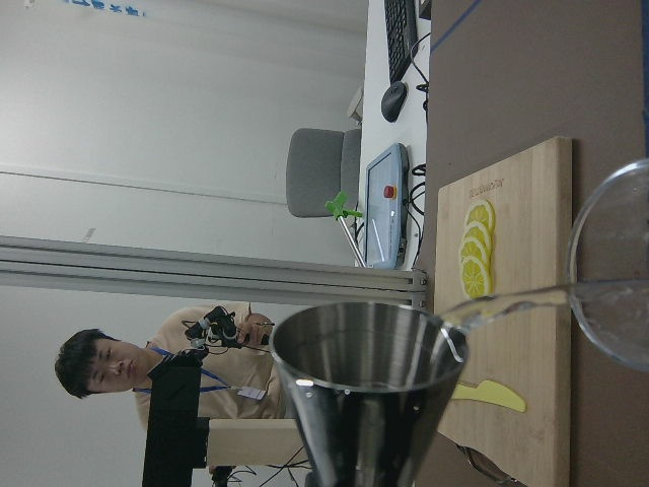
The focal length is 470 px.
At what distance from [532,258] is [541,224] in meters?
0.03

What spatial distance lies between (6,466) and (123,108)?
1.86 m

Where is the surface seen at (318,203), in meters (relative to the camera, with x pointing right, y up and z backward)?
(-0.027, 0.191, -2.101)

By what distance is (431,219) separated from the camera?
716 mm

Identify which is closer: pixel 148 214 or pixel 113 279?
pixel 113 279

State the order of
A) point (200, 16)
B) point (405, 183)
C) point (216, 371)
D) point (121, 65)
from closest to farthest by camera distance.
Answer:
1. point (405, 183)
2. point (216, 371)
3. point (200, 16)
4. point (121, 65)

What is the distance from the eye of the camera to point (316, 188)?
2118 millimetres

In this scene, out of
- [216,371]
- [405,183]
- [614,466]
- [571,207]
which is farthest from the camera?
[216,371]

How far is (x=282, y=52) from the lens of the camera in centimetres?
265.8

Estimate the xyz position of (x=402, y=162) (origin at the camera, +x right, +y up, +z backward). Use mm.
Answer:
(176, 191, -1081)

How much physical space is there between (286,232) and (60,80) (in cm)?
144.4

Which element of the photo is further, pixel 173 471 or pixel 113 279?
pixel 173 471

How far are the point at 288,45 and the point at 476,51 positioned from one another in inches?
84.32

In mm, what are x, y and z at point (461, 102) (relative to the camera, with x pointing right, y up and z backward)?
(192, 201, -663)

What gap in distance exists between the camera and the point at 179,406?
119.7cm

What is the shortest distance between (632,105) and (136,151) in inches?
99.59

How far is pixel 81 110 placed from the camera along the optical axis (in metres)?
2.50

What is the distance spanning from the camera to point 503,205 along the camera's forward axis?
0.52 metres

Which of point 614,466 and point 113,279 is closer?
point 614,466

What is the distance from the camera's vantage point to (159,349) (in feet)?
6.04

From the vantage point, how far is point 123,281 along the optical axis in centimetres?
61.9

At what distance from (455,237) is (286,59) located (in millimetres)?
2396

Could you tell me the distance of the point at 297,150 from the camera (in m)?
2.15
